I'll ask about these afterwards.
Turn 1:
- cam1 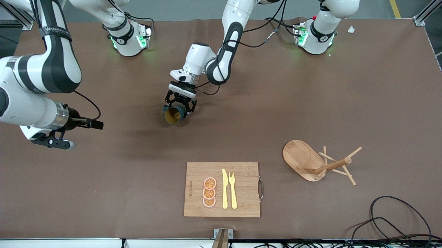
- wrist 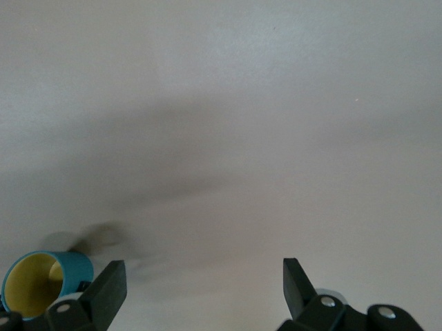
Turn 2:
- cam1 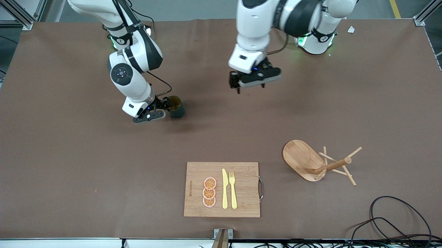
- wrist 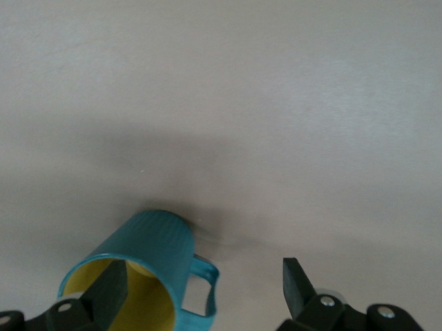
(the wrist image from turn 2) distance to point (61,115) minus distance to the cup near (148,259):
77 millimetres.
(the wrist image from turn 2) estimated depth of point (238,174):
255 millimetres.
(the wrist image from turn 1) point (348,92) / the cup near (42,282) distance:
551 millimetres.
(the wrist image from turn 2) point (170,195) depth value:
262 millimetres.
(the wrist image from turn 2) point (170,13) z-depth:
235 millimetres.
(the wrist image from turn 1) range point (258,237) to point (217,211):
86 millimetres.
